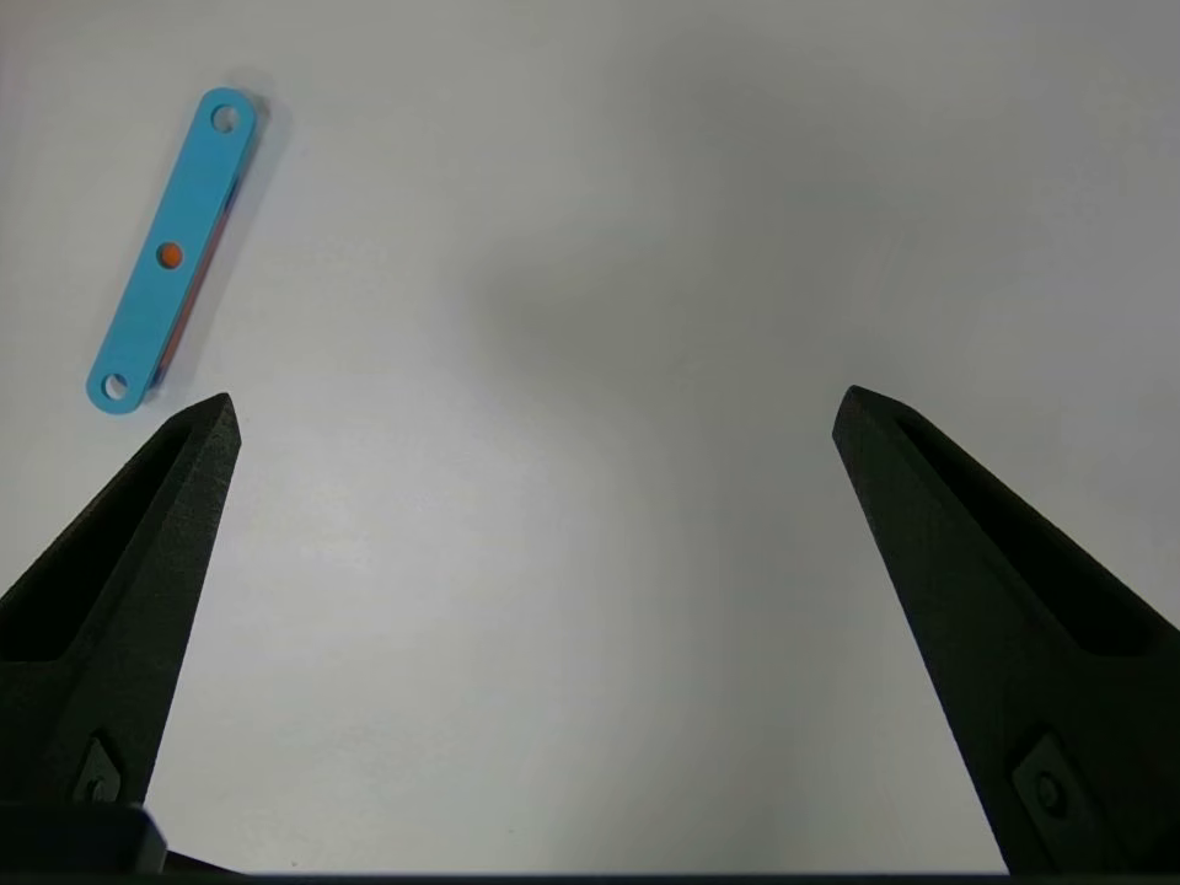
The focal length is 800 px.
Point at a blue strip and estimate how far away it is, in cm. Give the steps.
Pixel: (215, 151)
Edges: (110, 411), (239, 92)
Span in pixels = sqrt((239 - 110)**2 + (411 - 92)**2) = 344 px
Actual span ~ 11.8 cm
Distance = focal length * actual span / span in pixels = 800 * 11.8 / 344 = 27.4 cm
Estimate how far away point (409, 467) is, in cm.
29.3
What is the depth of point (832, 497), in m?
0.287
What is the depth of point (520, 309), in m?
0.284
